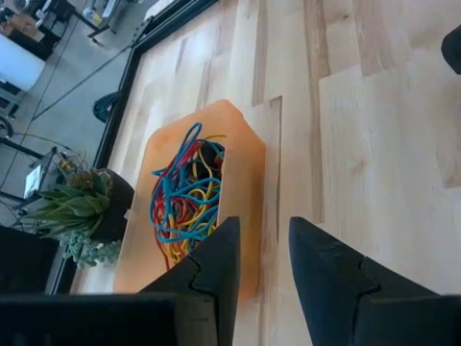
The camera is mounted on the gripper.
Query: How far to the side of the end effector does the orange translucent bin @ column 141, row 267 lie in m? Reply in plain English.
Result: 0.107m left.
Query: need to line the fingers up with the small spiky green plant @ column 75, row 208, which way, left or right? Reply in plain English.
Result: Looks like left.
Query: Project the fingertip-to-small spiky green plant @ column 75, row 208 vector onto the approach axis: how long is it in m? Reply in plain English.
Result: Estimated 0.213m.
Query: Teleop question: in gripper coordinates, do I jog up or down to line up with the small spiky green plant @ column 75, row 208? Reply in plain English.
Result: Move down.
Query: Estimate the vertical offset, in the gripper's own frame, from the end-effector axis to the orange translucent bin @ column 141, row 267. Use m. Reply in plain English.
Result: You need 0.139m down.
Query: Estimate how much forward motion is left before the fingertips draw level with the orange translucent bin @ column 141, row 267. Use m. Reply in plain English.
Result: The orange translucent bin @ column 141, row 267 is 0.166m ahead.
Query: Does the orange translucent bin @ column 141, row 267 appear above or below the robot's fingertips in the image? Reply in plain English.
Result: In the image, the orange translucent bin @ column 141, row 267 is below the robot's fingertips.
